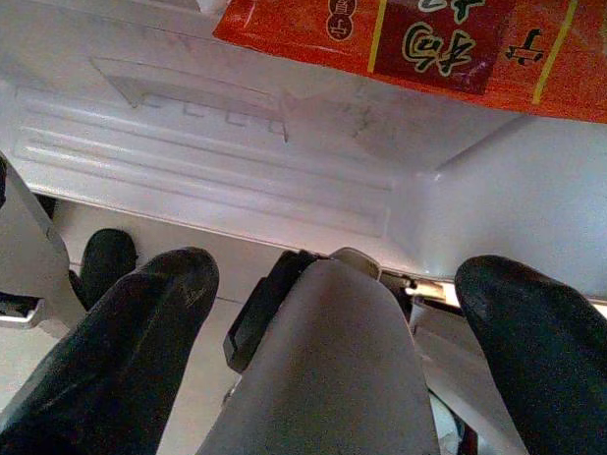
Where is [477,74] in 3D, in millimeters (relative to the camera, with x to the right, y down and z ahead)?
(64, -56, 144)

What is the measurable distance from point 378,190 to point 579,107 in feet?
1.000

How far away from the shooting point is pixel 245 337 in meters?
0.173

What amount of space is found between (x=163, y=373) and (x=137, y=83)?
14.26 inches

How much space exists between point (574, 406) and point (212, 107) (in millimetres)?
398

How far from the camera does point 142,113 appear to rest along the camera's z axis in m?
0.436

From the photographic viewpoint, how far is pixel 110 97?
16.47 inches

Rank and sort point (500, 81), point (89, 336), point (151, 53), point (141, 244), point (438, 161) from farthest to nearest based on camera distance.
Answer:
1. point (141, 244)
2. point (438, 161)
3. point (151, 53)
4. point (500, 81)
5. point (89, 336)

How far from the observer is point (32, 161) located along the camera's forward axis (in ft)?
1.475

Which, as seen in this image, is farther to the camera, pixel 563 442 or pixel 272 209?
pixel 272 209

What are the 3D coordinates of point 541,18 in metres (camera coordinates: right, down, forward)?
(0.077, -0.067, 0.126)

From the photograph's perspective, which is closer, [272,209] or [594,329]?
[594,329]

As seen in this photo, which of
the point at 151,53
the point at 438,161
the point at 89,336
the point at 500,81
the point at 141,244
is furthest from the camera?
the point at 141,244

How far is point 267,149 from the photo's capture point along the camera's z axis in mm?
440

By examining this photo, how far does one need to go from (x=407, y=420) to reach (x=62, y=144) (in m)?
0.484

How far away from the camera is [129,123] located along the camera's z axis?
0.441m

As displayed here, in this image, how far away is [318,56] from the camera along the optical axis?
15.4cm

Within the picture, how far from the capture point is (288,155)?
1.451ft

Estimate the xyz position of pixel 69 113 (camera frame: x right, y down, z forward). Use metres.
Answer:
(-0.264, -0.128, 0.444)

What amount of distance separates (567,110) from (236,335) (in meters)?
0.155

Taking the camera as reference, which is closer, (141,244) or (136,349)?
(136,349)

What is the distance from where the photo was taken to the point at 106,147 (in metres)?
0.446

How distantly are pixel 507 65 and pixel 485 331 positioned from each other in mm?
98
